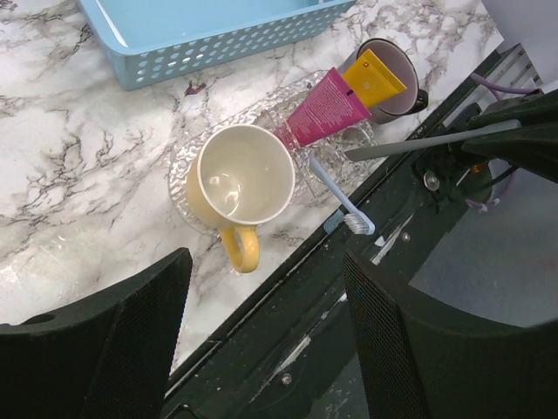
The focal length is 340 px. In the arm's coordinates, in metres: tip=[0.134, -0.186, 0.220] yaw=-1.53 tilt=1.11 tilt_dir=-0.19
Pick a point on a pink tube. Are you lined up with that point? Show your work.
Pink tube: at (324, 109)
Where the gripper would land, going straight down: (185, 269)
Offset right in the image ≈ 0.084 m
Offset up in the image ≈ 0.127 m
Image right, in the arm's axes = (cos(yaw), sin(yaw)) = (cos(-1.53), sin(-1.53)) = (0.041, -0.999)
Image up, in the arm's axes = (-sin(yaw), cos(yaw)) = (0.999, 0.041)
Move = offset right × image right + offset up × image up = 0.084 × (0.041, -0.999) + 0.127 × (0.999, 0.041) = (0.130, -0.079) m
New position = tip + move = (0.134, -0.186) + (0.130, -0.079) = (0.264, -0.265) m
Length of the move = √(0.130² + (-0.079)²) = 0.152 m
Lined up (within 0.02 m)? 0.152 ≥ 0.02, so no
